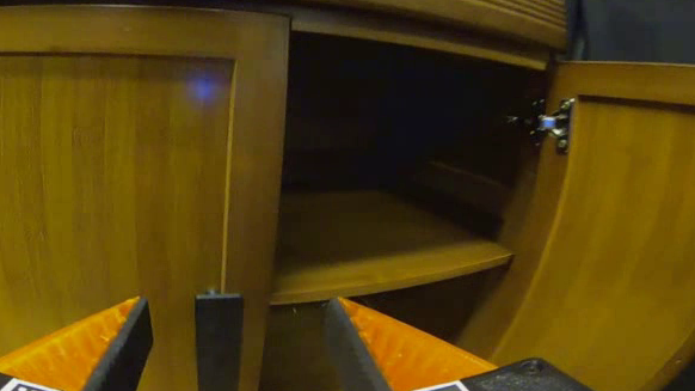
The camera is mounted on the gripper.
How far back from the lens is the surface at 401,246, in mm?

The surface at 401,246 sits 406 millimeters from the camera.

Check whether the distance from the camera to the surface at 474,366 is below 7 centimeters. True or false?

false

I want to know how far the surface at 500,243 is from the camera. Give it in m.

The distance from the camera to the surface at 500,243 is 0.412 meters.

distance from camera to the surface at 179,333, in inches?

Along the camera's viewing axis, the surface at 179,333 is 10.2 inches out.

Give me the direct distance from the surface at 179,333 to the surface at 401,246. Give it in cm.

distance from the surface at 179,333 to the surface at 401,246 is roughly 24.0 centimeters

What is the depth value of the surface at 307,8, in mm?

The camera sees the surface at 307,8 at a depth of 206 millimeters.

